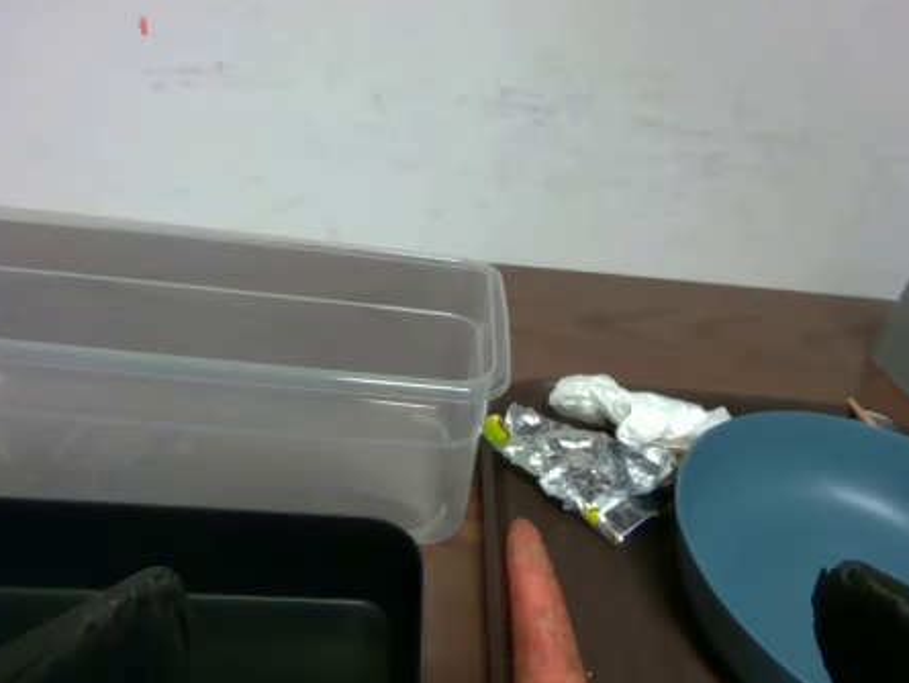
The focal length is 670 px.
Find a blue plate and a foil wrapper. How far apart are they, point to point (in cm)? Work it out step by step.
Blue plate: pixel (811, 489), depth ~ 36.5 cm
Foil wrapper: pixel (597, 473), depth ~ 35.0 cm
Gap across the image ~ 12.2 cm
Depth gap = 36.5 - 35.0 = 1.5 cm
Straight-line distance = sqrt(gap across the image**2 + depth gap**2) = sqrt(12.2**2 + 1.5**2) = 12.3 cm
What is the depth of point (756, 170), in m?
0.597
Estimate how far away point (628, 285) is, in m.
0.618
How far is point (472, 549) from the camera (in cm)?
31.5
